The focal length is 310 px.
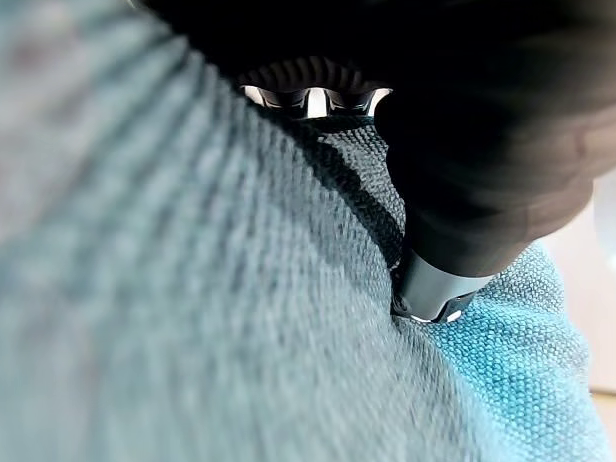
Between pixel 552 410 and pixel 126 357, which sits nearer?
pixel 126 357

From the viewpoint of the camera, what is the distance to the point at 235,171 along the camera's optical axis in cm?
5.5

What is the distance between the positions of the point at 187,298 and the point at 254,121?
0.038 m

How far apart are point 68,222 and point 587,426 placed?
5.58 inches

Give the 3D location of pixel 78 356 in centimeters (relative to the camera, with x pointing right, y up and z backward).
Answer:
(-2.6, -1.4, -3.5)

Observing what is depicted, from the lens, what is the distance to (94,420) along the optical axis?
0.034 meters

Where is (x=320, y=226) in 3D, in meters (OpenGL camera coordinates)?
(0.003, 0.001, -0.071)

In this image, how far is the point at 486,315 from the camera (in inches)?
4.02

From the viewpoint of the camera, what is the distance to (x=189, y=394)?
3.8cm

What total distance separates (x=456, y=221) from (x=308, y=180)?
34 mm

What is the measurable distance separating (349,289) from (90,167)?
0.053 m

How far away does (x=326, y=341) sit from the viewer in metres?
0.060

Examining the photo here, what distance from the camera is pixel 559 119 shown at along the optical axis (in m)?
0.045

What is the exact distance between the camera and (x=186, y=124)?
5.0cm

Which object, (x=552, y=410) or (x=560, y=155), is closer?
(x=560, y=155)

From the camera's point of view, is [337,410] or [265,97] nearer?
[337,410]

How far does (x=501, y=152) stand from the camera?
1.93 inches
